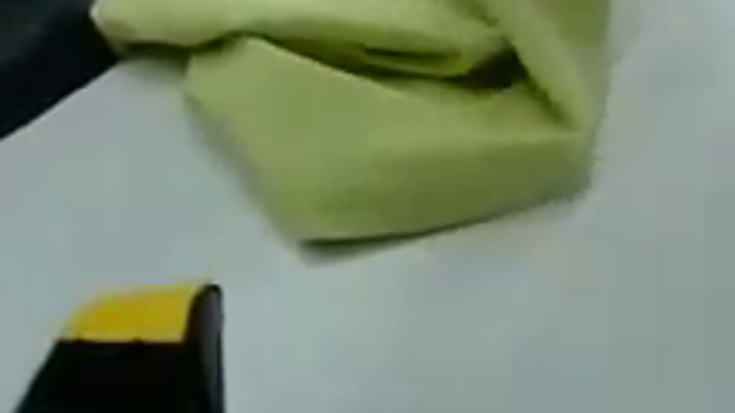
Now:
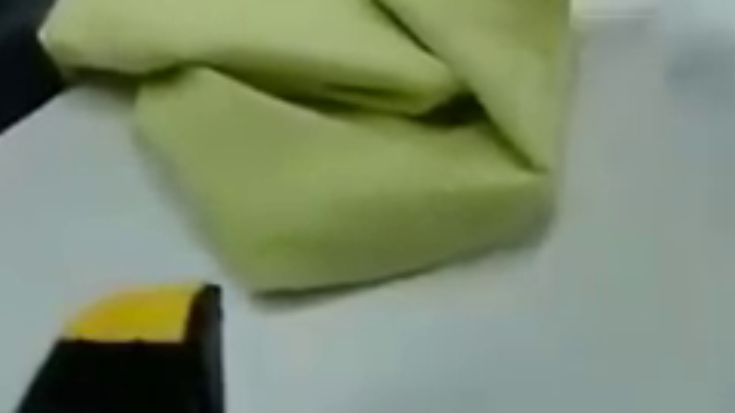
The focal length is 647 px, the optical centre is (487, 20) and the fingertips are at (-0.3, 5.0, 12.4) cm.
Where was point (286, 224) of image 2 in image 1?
[331, 180]
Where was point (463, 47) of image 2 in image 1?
[503, 15]
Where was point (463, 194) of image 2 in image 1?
[505, 150]
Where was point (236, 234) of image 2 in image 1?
[284, 191]
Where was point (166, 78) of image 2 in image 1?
[216, 48]
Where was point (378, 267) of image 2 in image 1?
[422, 219]
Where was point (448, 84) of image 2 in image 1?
[488, 48]
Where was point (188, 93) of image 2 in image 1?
[236, 61]
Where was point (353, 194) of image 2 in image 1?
[397, 152]
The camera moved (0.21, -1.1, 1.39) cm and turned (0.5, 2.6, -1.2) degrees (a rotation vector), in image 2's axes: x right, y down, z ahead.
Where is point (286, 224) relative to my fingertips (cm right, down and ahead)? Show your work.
Match in image 1: (331, 180)
Lens distortion: too large to triangulate
Estimated depth ≈ 19.4 cm
Right of the camera ≈ -6.5 cm
Down from the camera ≈ 6.6 cm
Offset = (right, down, depth) − fingertips = (-6.5, 6.6, 19.4) − (-0.3, 5.0, 12.4) = (-6.2, 1.6, 7.0) cm
Between the fingers? no
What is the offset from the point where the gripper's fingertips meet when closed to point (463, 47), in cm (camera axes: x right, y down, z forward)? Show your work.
Match in image 1: (503, 15)
Lens distortion: small
Corrected for the turn = (503, 15) rotated by (-0.5, -2.6, 1.2) degrees = (474, 21)
Disparity in y = 21 − 47 = -26 px
Pixels from centre = 21 − 20 = 1 px
Depth = (focal length × move down − pixels from centre × move ahead) / disparity = (647 × (-1.1) − 1 × 1.39) / (-26) = (-711.7 − 1.39) / (-26) = -713.09 / (-26) = 27.4 cm
Right of the camera = (x − centre x) × depth / focal length = (463 − 487) × 27.4 / 647 = -1.0 cm
Down from the camera = (y − centre y) × depth / focal length = (47 − 20) × 27.4 / 647 = 1.1 cm
Offset = (right, down, depth) − fingertips = (-1.0, 1.1, 27.4) − (-0.3, 5.0, 12.4) = (-0.7, -3.9, 15.0) cm
Between the fingers? no
